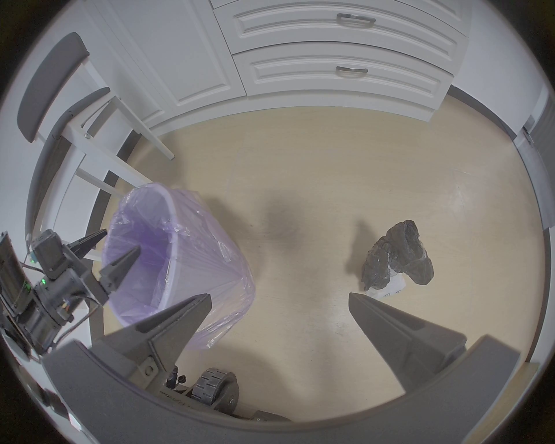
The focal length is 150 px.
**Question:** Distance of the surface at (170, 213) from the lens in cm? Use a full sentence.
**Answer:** Measured from the camera, the surface at (170, 213) is 16.3 cm away.

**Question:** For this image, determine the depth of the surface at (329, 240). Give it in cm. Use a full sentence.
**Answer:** Looking through the camera, the surface at (329, 240) is about 35.4 cm away.

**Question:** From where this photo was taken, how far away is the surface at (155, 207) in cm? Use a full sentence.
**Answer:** Along the camera's viewing axis, the surface at (155, 207) is 21.2 cm out.

